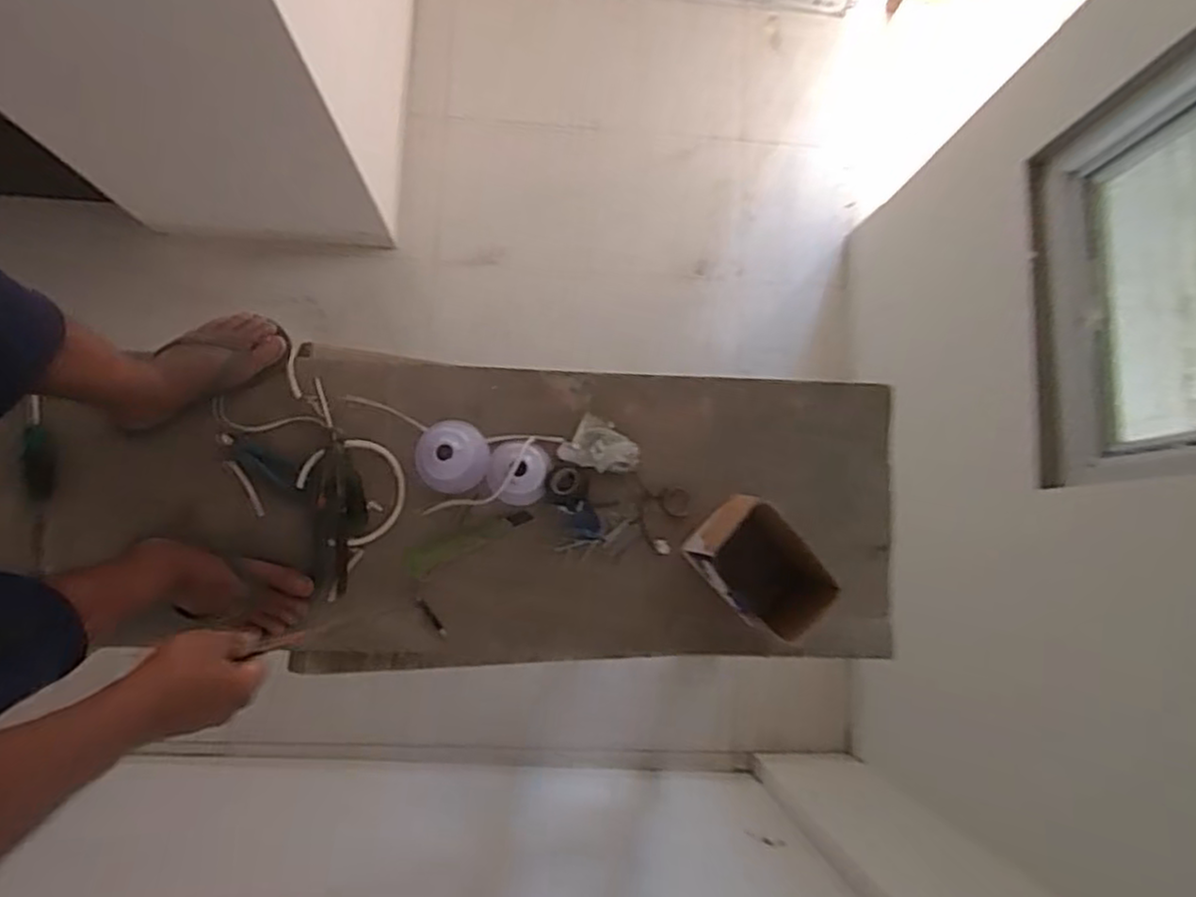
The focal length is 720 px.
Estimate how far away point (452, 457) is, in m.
0.928
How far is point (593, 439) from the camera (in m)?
0.982
